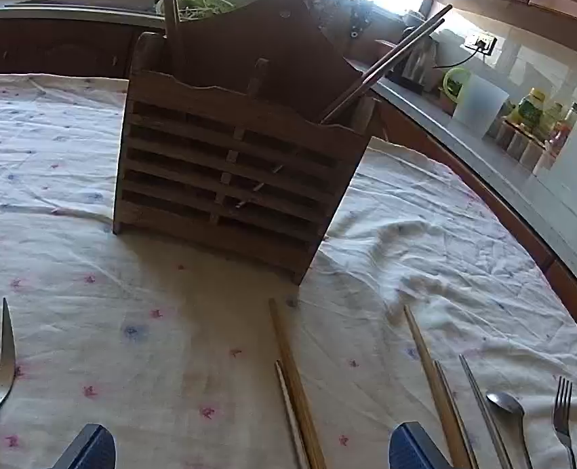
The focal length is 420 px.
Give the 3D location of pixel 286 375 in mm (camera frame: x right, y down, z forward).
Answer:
(-1, 78, 224)

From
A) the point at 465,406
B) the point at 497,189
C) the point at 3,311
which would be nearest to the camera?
the point at 3,311

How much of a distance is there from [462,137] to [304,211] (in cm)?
76.6

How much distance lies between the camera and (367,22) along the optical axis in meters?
1.548

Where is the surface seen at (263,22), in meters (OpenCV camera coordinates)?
(-0.014, -0.150, 0.268)

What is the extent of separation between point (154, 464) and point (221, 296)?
0.399 ft

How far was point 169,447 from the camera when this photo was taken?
0.163 metres

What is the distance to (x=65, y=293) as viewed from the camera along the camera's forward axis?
0.705ft

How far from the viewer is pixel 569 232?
2.089ft

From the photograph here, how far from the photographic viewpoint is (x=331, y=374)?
0.237 meters

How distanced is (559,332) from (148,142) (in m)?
0.456

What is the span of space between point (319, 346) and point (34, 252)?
19.2 cm

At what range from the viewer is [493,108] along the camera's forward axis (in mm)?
1053

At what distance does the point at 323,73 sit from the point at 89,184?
203 millimetres

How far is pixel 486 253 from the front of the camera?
49.6 centimetres

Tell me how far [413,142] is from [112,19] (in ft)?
2.948

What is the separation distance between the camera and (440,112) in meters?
1.137

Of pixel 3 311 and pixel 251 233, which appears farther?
pixel 251 233

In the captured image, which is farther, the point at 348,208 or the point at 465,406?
the point at 348,208

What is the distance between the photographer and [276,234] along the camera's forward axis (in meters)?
0.285

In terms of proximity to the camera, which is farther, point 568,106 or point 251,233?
point 568,106

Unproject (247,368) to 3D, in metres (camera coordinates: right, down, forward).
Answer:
(-0.022, 0.072, 0.219)

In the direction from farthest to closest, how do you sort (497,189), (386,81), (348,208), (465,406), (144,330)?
(386,81) → (497,189) → (348,208) → (465,406) → (144,330)
